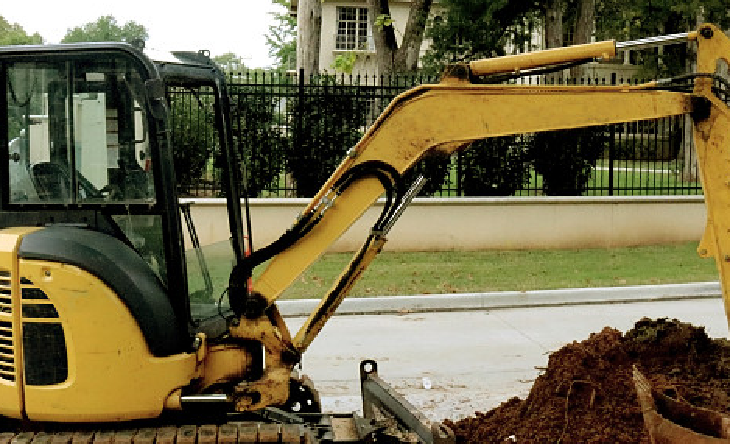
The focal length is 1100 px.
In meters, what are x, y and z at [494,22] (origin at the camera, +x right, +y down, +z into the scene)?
(3.02, -4.66, 25.78)

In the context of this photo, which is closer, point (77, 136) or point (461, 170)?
point (77, 136)

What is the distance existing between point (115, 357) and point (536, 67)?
275 centimetres

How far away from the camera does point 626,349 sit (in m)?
7.13

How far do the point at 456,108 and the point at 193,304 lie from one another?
1800mm

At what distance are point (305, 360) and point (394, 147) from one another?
4.84 metres

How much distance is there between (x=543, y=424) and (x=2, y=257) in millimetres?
3175

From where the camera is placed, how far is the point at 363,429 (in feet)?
21.8

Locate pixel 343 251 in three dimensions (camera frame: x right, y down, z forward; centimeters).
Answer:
(-35, 48, 1790)

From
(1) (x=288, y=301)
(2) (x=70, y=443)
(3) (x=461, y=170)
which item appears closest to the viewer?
(2) (x=70, y=443)

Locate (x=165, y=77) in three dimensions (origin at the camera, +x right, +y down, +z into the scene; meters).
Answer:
(-1.09, -0.79, 6.13)

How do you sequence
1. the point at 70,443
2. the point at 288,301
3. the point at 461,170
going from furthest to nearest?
the point at 461,170 → the point at 288,301 → the point at 70,443

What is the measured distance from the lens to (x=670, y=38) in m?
5.98

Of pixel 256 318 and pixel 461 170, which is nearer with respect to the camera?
pixel 256 318

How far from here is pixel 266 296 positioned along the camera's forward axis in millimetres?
6052

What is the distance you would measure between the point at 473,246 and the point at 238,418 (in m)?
12.2

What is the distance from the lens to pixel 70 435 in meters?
5.78

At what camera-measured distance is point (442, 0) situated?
26.1 m

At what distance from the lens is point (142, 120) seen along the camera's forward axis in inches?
234

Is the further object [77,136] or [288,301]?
[288,301]

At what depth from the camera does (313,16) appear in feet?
72.5

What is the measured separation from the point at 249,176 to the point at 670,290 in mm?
7760

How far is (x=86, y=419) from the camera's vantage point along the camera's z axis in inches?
230
